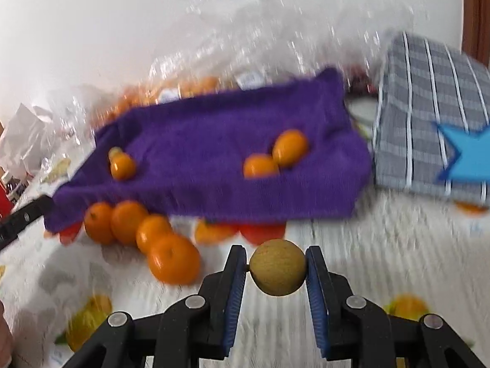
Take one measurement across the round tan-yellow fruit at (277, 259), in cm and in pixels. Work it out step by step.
Real size ≈ 2.5 cm
Opposite edges: (277, 239), (277, 296)
Size in the image = 296 - 239 = 57 px
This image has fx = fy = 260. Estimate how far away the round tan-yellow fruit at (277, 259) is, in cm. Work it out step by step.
Depth = focal length × real size / size in the image = 260 × 2.5 / 57 = 11.4 cm
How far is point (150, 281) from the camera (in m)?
0.188
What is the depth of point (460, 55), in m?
0.313
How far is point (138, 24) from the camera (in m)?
0.419
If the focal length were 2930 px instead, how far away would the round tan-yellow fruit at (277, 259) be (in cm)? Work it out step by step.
Depth = focal length × real size / size in the image = 2930 × 2.5 / 57 = 128.5 cm
